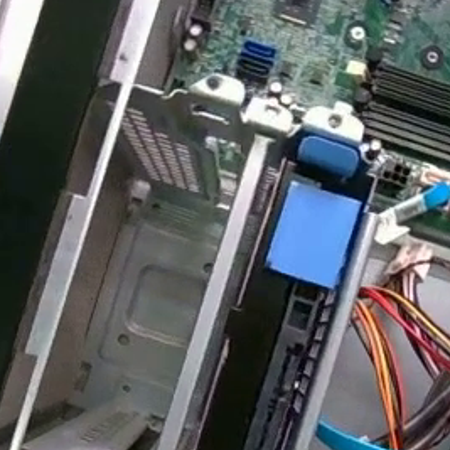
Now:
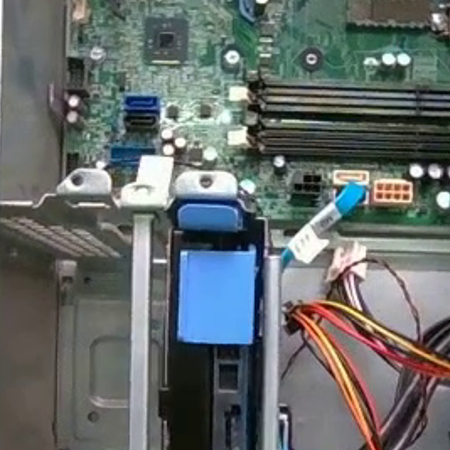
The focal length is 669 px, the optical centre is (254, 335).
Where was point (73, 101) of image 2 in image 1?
[195, 30]
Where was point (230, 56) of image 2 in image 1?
[355, 31]
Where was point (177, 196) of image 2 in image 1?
[304, 126]
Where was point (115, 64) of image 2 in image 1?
[243, 8]
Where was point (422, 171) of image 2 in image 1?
out of view
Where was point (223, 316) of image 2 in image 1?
[314, 253]
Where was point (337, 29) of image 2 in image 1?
out of view
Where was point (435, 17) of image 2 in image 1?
out of view
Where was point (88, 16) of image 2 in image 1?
out of view
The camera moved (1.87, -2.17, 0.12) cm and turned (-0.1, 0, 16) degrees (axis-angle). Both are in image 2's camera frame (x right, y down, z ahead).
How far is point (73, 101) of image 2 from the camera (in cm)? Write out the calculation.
In image 1: (195, 30)
Lens distortion: small
Without the rotation = (195, 30) rotated by (0.1, 0, -16) degrees = (113, 57)
Disparity in y = 57 − 101 = -44 px
Pixels from centre = 57 − 335 = -278 px
Depth = (focal length × move down − pixels from centre × move ahead) / disparity = (669 × (-2.17) − (-278) × 0.12) / (-44) = (-1451.73 − (-33.36)) / (-44) = -1418.37 / (-44) = 32.2 cm
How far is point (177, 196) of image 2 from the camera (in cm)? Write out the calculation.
In image 1: (304, 126)
Lens distortion: small
Without the rotation = (304, 126) rotated by (0.1, 0, -16) degrees = (244, 119)
Disparity in y = 119 − 196 = -77 px
Pixels from centre = 119 − 335 = -216 px
Depth = (focal length × move down − pixels from centre × move ahead) / disparity = (669 × (-2.17) − (-216) × 0.12) / (-77) = (-1451.73 − (-25.92)) / (-77) = -1425.81 / (-77) = 18.5 cm
